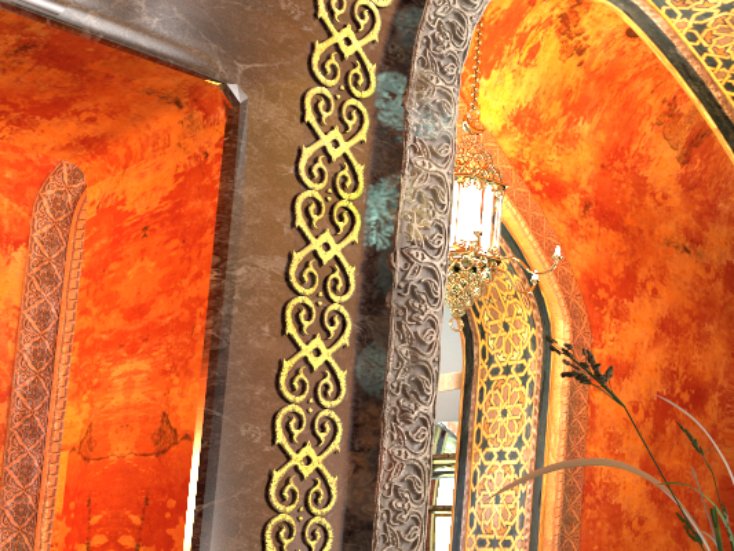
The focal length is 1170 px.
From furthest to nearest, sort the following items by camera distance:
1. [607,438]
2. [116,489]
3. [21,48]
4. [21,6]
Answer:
[607,438], [116,489], [21,48], [21,6]

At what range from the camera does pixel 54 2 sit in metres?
3.55

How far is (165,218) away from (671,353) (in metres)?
6.36

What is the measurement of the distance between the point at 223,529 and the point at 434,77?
166cm

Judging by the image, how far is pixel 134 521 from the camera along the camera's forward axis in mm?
3851

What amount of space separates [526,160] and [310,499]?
5.55 m

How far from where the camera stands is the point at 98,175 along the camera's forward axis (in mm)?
4610

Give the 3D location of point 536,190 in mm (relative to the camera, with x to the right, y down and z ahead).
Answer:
(1244, -635, 8907)

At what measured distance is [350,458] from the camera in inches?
151

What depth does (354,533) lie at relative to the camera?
3.81 meters

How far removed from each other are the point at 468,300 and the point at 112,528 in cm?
350

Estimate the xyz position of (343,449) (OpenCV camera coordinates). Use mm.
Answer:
(-75, 564, 3835)

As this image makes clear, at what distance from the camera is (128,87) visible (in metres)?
3.92

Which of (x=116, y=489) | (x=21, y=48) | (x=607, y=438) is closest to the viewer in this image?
(x=21, y=48)

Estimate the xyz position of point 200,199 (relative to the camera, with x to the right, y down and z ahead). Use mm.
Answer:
(-517, -226, 3895)

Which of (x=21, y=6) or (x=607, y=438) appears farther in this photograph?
(x=607, y=438)

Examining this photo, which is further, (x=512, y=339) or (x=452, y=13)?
(x=512, y=339)

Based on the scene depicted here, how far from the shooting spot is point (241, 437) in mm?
3641

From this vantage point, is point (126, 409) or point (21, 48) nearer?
point (21, 48)

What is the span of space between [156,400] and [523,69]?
5.37 metres

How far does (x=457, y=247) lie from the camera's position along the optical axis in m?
7.01

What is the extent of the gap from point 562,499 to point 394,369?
5.01m

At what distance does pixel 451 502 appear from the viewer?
10.3 metres
